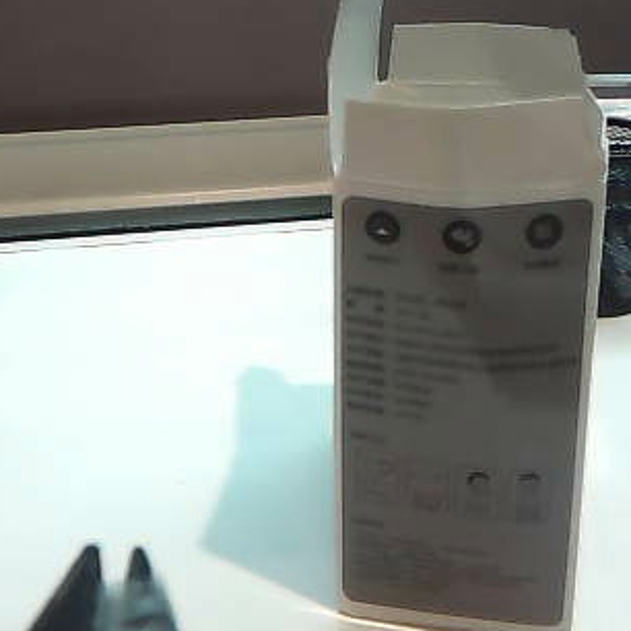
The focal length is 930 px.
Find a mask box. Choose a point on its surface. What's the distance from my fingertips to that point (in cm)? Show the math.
Where the fingertips would meet: pixel (111, 582), depth ≈ 9.5 cm
Mask box: pixel (473, 330), depth ≈ 28.1 cm
Ahead = object depth - fingertip depth = 28.1 - 9.5 = 18.6 cm
Right of the fingertips ≈ 9.0 cm
Down from the fingertips ≈ -0.1 cm
Distance = √(ahead² + right² + down²) = √(18.6² + 9.0² + (-0.1)²) = 20.7 cm
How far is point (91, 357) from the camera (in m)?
0.511
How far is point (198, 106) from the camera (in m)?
0.778
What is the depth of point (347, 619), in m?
0.334
